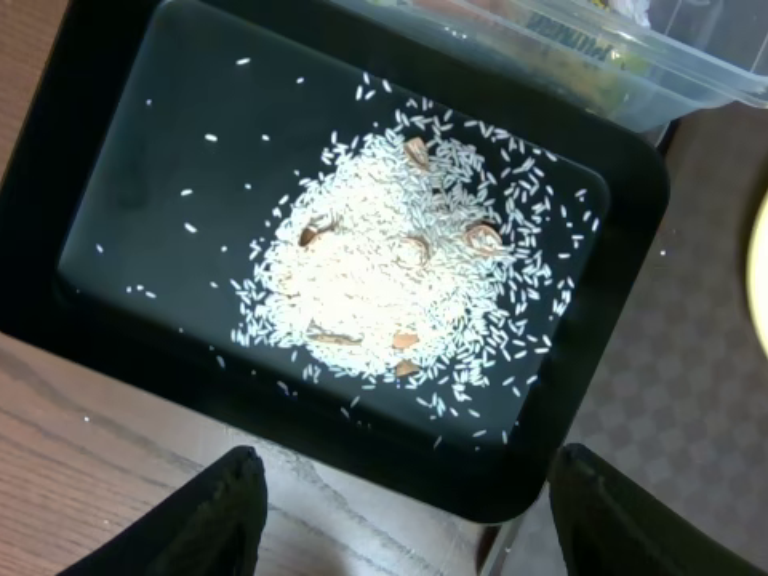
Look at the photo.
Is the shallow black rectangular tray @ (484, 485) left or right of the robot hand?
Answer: right
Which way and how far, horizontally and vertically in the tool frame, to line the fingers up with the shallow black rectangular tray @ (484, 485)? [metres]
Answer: right: 0.041, down: 0.131
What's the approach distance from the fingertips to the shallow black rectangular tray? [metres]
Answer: 0.120
